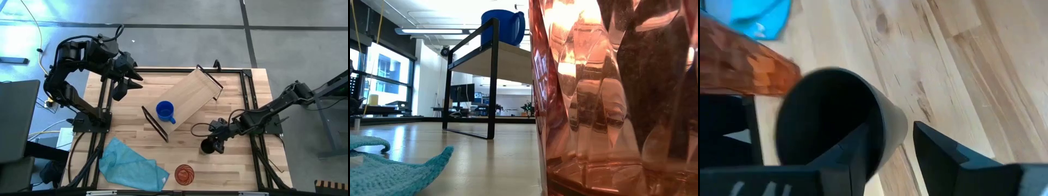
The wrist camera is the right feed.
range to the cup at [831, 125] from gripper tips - 82 mm
